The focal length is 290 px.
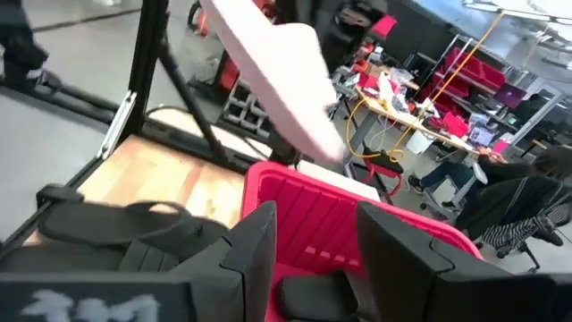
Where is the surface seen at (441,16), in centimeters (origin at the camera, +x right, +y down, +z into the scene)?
(225.6, -214.0, 419.9)

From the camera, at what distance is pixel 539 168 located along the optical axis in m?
2.11

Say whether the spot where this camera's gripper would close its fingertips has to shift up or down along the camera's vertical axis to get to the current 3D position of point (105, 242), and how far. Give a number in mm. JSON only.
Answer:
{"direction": "down", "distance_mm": 102}

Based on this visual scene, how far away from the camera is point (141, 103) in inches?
25.15

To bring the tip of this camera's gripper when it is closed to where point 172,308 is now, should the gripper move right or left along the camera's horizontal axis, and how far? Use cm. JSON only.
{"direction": "left", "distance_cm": 2.5}

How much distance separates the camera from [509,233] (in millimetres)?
2385

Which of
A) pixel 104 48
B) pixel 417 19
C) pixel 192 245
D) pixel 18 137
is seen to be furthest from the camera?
pixel 417 19

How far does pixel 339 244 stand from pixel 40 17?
3.44 m

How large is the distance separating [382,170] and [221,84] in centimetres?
159.3

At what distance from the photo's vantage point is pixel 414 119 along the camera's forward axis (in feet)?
7.96

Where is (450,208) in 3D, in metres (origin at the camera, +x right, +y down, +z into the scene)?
(1.645, 0.464, 2.887)

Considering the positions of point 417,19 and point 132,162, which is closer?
point 132,162

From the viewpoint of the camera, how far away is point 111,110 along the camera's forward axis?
0.69 metres

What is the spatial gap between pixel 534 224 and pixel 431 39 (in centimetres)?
304.6

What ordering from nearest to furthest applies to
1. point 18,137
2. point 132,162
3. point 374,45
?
point 132,162 < point 18,137 < point 374,45

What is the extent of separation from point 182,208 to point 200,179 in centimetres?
15.0

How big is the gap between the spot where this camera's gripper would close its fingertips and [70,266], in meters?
0.43

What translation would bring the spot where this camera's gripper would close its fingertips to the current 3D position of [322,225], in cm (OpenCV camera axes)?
(5.2, 9.4, 40.5)

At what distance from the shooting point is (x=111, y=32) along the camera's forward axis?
300.3 centimetres

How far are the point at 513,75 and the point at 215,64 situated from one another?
4.56 metres

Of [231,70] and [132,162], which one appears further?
[231,70]

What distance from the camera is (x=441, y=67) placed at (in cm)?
426.4

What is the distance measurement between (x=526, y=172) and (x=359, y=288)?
2.31m

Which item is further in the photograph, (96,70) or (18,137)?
(96,70)

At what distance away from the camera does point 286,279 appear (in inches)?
20.28

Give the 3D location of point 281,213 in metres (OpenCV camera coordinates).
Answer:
(-0.010, 0.087, 0.498)

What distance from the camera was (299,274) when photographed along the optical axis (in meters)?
0.56
